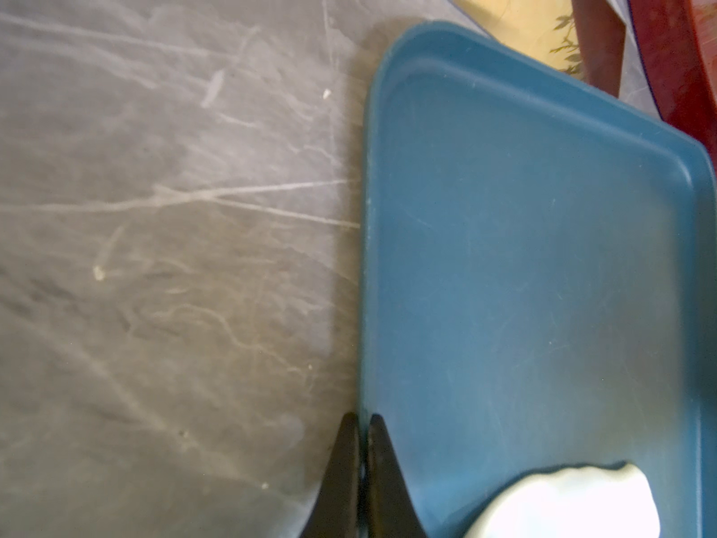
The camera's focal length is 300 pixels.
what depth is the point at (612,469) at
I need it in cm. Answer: 15.8 centimeters
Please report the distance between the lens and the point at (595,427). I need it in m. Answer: 0.151 meters
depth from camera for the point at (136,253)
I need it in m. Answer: 0.075 meters
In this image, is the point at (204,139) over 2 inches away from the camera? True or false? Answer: True
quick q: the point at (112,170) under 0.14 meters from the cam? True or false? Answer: True
